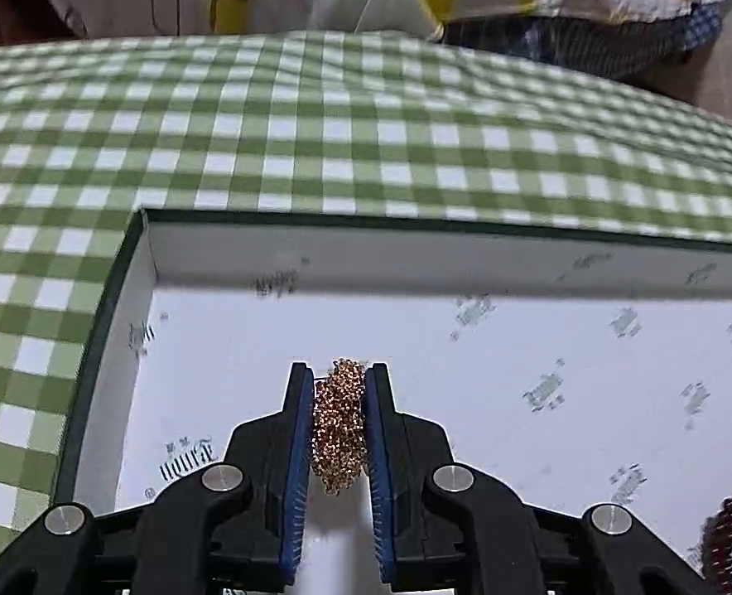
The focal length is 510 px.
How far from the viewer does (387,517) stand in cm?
7.4

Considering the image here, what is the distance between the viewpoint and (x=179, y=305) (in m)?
0.177

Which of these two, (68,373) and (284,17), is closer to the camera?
(68,373)

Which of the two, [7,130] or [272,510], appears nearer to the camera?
[272,510]

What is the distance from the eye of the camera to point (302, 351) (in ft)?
0.570

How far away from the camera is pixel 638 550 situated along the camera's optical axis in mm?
58

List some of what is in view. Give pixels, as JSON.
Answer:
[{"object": "gold chain", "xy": [340, 425]}]

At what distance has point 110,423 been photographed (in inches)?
5.25

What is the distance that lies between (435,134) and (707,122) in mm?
372

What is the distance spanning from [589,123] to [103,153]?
0.340 metres

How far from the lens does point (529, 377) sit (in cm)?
18.0

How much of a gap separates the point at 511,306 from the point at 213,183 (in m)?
0.142

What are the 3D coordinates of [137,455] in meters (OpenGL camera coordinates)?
(-0.069, -0.050, -0.141)

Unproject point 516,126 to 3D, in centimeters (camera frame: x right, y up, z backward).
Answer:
(8.6, 9.4, -26.7)

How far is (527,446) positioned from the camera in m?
0.163

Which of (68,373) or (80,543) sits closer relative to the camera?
(80,543)

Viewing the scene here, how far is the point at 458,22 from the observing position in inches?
17.02

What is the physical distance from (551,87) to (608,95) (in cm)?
6.7
